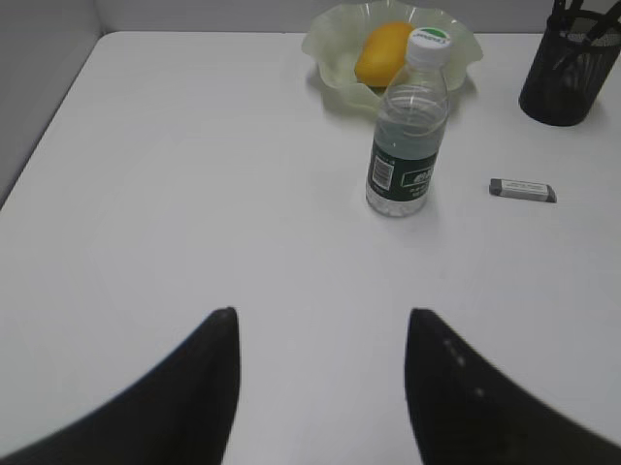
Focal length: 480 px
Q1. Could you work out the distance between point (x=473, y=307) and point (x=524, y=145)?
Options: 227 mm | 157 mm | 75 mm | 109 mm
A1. 227 mm

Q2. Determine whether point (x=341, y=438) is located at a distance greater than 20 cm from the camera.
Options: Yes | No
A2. Yes

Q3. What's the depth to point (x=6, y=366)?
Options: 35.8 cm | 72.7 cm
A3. 35.8 cm

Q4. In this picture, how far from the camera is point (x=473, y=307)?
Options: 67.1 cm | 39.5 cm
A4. 39.5 cm

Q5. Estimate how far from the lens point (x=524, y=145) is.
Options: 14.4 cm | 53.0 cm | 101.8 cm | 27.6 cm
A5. 53.0 cm

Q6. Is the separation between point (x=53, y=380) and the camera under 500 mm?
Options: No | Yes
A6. Yes

